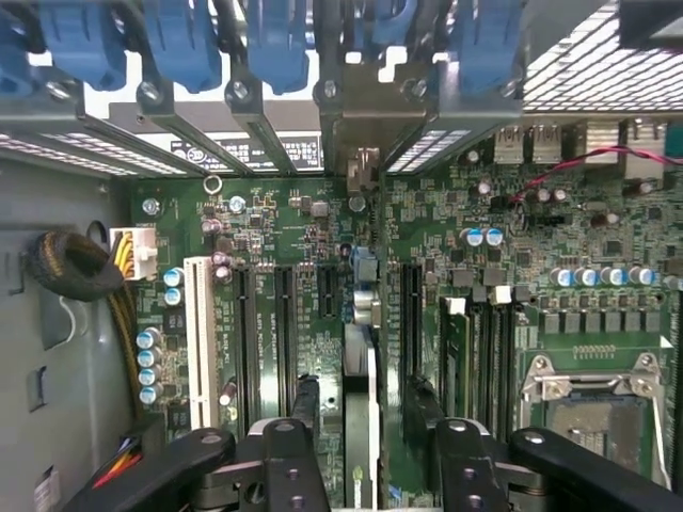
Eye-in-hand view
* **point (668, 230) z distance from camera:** 211 mm
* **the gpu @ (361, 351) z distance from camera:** 143 mm
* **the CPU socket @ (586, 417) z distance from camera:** 214 mm
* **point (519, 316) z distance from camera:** 211 mm
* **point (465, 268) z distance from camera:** 209 mm
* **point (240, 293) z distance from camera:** 204 mm
